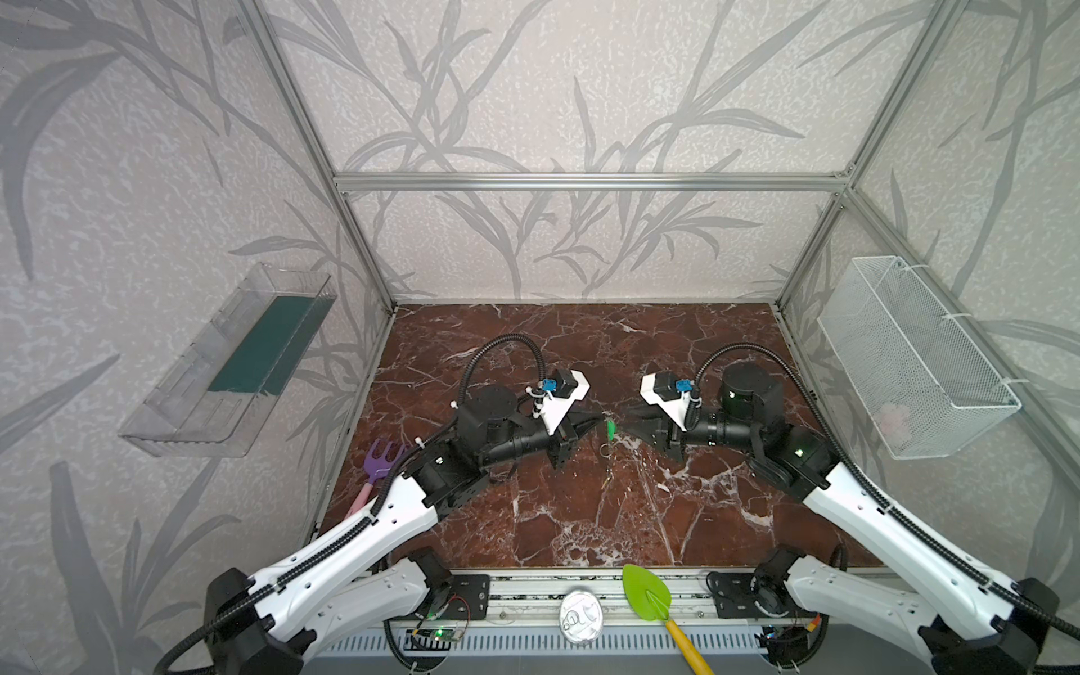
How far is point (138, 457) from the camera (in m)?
0.552
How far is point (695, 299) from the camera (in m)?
1.273
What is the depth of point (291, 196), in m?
0.853
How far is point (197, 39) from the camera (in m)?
0.632
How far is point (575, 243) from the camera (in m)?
1.126
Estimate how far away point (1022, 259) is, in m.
0.626
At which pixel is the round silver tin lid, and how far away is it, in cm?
(581, 613), 69.3 cm
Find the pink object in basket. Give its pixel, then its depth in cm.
(895, 417), 75.1 cm
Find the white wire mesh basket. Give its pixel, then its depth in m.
(939, 394), 0.618 m
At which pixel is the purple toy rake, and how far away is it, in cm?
(375, 468), 90.0 cm
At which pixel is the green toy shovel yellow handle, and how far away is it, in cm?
(646, 592), 74.4 cm
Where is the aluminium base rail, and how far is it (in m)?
(481, 603), 0.744 m
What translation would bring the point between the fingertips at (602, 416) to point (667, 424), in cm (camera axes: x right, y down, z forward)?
8.6, 0.0, -6.6
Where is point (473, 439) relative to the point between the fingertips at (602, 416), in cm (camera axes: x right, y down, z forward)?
-17.0, 0.0, -14.7
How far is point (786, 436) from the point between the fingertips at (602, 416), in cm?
25.6
